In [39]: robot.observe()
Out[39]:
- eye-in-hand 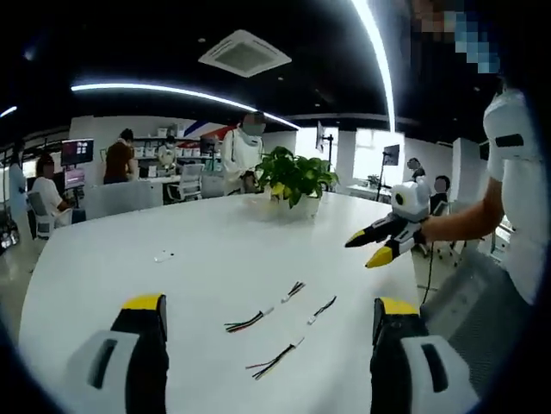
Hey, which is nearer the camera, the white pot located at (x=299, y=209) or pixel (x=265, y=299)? pixel (x=265, y=299)
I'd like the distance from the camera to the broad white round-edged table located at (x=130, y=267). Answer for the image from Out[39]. 33.3 cm
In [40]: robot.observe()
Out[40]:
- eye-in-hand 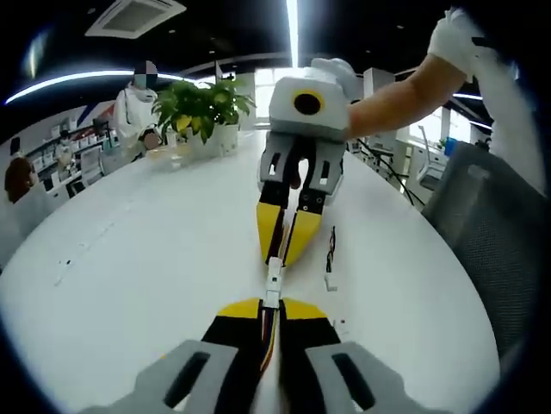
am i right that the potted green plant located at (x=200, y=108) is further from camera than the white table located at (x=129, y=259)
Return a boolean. true
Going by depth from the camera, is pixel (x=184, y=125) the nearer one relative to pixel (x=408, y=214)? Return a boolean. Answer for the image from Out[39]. false
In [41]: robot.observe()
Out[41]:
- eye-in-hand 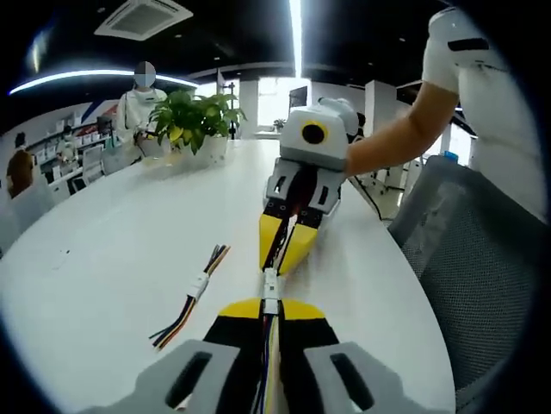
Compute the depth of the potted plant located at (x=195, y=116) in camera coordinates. 52.3 cm
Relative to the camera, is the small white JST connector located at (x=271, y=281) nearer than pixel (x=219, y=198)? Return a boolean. true
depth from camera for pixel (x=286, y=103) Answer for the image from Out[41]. 447.8 cm
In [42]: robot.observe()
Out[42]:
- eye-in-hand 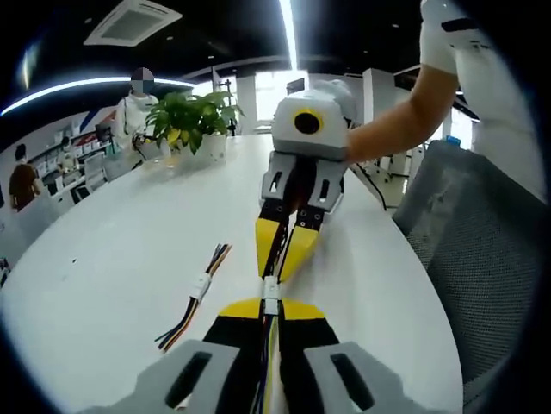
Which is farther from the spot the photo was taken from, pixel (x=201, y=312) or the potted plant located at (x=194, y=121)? the potted plant located at (x=194, y=121)
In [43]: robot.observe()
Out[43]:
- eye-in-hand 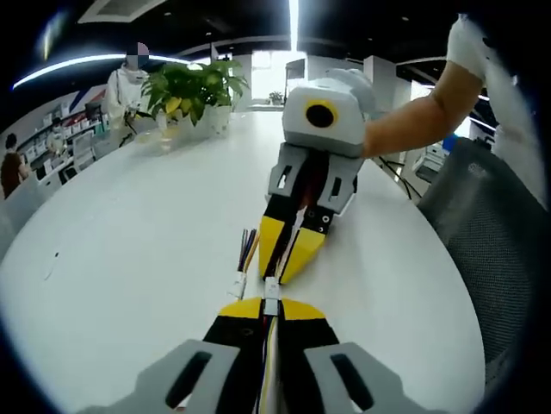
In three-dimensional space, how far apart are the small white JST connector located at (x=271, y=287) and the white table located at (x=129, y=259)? 16.2 cm
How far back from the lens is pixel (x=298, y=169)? 16.7 cm
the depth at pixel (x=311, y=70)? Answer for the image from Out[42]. 397.5 cm
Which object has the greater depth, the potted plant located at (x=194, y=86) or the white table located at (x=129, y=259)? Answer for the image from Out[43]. the potted plant
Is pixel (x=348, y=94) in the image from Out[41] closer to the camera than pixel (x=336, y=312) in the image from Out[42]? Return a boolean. false
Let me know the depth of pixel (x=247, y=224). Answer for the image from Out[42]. 28.8 cm
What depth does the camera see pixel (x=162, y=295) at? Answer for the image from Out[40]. 13.8 cm
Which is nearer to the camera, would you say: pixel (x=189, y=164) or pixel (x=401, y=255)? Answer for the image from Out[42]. pixel (x=401, y=255)
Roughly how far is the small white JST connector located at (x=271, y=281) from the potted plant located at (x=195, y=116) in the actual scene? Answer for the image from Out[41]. 61.0 cm
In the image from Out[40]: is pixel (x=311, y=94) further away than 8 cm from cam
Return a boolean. true
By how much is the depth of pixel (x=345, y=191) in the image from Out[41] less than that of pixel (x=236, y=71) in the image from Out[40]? 365.7 cm
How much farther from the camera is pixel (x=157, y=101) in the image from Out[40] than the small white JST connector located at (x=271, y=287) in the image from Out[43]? 31.8 cm
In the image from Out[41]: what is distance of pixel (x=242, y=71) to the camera 419.3 cm
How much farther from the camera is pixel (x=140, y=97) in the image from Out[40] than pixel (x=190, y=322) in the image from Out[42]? 76.0 cm
